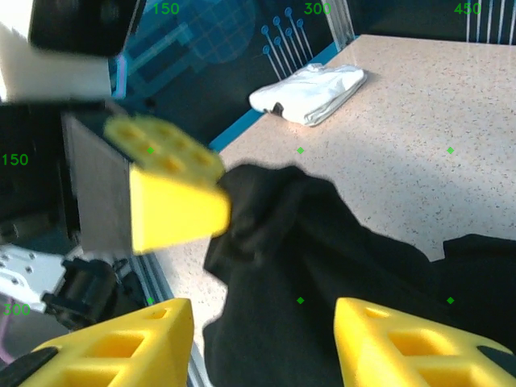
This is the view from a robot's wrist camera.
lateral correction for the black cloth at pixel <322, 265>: Right.
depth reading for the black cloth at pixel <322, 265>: 14.4 cm.
